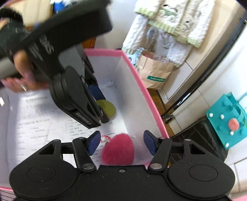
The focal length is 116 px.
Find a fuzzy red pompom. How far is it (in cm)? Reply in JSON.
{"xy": [118, 149], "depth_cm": 20.1}
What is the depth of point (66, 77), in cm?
9.2
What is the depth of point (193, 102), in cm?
82.1
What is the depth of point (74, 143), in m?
0.082
